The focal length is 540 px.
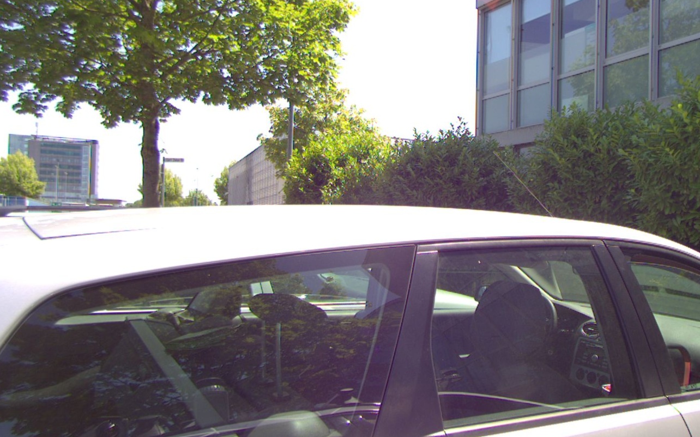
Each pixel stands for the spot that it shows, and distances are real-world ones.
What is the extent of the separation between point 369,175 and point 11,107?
700cm

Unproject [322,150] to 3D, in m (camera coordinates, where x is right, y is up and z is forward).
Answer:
(-0.64, 1.60, 13.15)

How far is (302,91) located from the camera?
30.8 feet

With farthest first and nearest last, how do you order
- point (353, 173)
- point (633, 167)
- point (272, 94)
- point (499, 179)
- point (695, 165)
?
point (353, 173), point (272, 94), point (499, 179), point (633, 167), point (695, 165)

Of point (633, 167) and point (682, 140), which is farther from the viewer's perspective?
point (633, 167)

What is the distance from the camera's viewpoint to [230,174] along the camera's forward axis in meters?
72.4

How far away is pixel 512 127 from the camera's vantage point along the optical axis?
12.5m

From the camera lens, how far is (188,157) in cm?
1825

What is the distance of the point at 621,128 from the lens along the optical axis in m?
6.67

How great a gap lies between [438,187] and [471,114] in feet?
18.8

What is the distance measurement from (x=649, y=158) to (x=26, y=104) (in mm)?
10745

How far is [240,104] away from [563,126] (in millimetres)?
7025

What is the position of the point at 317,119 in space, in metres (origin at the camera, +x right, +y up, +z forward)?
(-1.28, 3.83, 21.92)

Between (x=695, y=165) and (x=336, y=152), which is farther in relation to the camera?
(x=336, y=152)

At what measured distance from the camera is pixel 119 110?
9243 millimetres

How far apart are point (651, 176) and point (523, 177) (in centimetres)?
259

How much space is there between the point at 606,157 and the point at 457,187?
8.62 ft

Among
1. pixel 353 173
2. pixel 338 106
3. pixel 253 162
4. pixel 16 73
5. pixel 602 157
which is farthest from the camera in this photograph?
pixel 253 162

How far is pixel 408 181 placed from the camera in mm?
9235

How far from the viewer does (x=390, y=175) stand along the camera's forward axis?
32.4ft

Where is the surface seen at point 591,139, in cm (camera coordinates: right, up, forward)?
(318, 100, 681)

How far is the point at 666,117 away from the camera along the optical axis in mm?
5263

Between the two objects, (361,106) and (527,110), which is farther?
(361,106)
